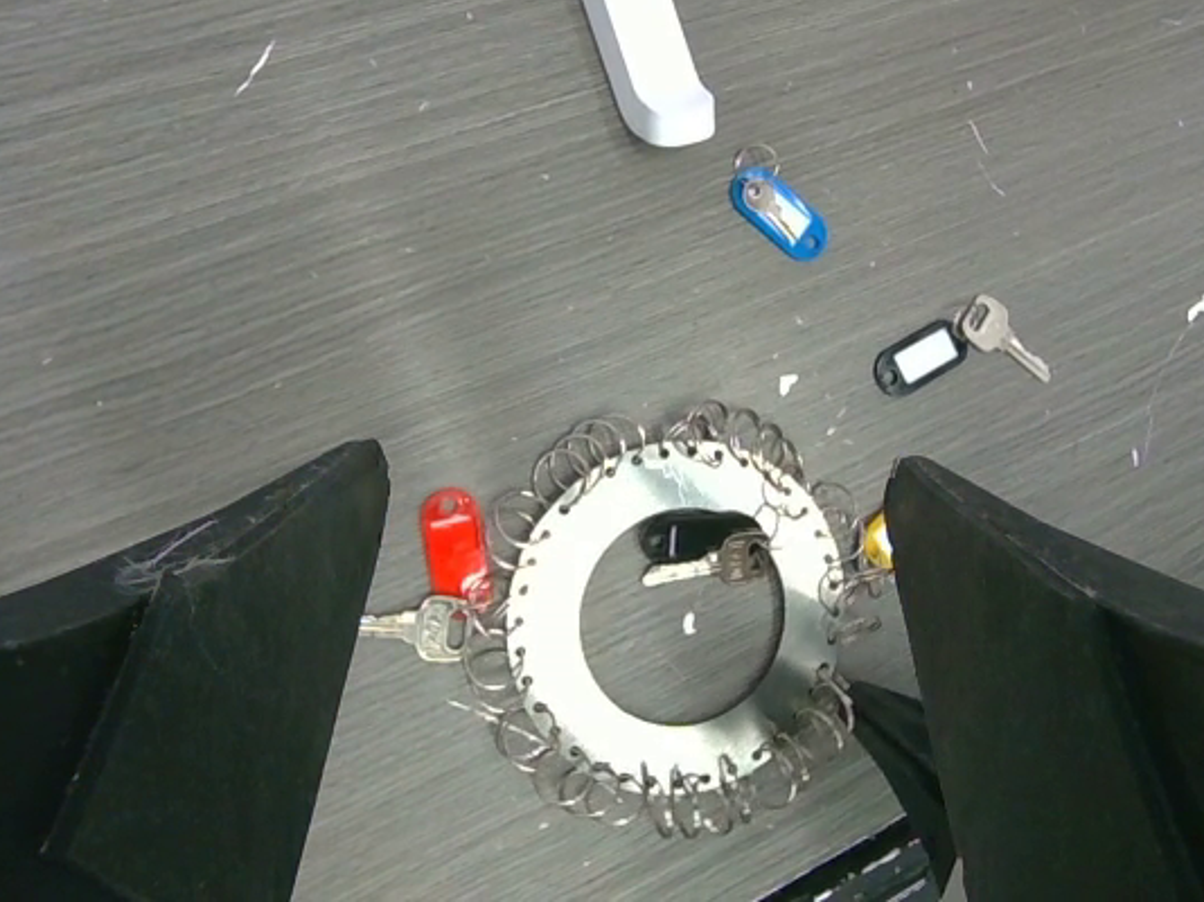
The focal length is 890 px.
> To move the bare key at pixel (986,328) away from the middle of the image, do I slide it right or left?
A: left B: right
B: right
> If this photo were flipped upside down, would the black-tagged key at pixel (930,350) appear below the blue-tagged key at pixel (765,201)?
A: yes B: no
B: no
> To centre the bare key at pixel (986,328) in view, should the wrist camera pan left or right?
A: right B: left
A: right
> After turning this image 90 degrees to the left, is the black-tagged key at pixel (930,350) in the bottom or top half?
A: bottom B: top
B: top
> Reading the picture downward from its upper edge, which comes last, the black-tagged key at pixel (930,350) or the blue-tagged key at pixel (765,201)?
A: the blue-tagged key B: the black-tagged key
B: the black-tagged key
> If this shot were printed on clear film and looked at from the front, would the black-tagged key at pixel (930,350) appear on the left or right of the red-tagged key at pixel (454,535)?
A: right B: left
A: right
